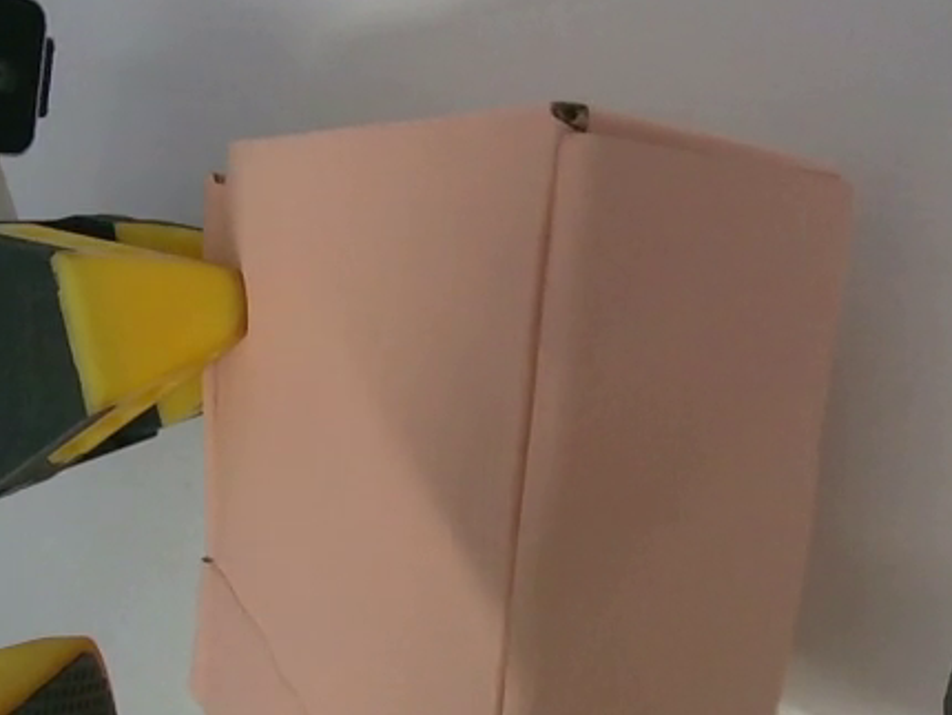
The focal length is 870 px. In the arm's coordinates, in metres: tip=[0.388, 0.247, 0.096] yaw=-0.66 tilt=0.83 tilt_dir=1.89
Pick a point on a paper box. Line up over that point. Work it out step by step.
Paper box: pixel (514, 408)
Spot straight below the gripper: (536, 675)
Gap right in the image ≈ -0.001 m
Gap up in the image ≈ 0.029 m
Image right, in the arm's axes = (cos(yaw), sin(yaw)) = (cos(-0.66), sin(-0.66)) = (0.790, -0.613)
Image up, in the arm's axes = (-sin(yaw), cos(yaw)) = (0.613, 0.790)
Move = gap right · image right + gap up · image up = -0.001 · (0.790, -0.613) + 0.029 · (0.613, 0.790) = (0.017, 0.024) m
New position = tip + move = (0.388, 0.247) + (0.017, 0.024) = (0.405, 0.271) m
Distance to move = √(0.017² + 0.024²) = 0.029 m
Lined up to begin with (within 0.02 m)? 0.029 ≥ 0.02, so no
